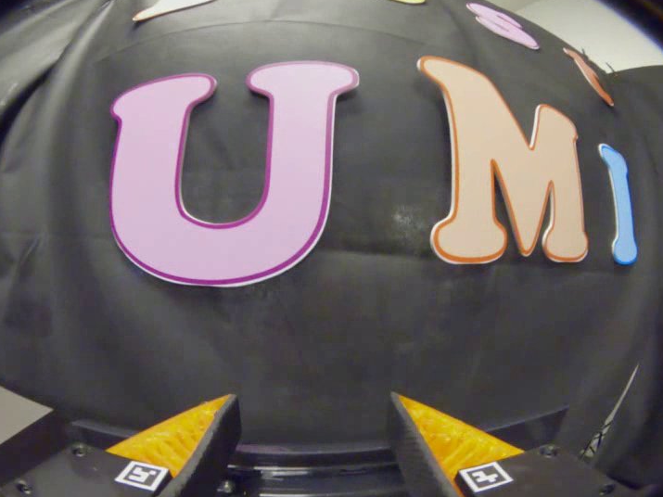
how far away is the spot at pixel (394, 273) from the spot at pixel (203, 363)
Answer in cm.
approximately 25.3 cm
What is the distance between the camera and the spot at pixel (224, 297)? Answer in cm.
approximately 31.1 cm
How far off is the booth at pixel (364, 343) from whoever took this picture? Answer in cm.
approximately 32.3 cm
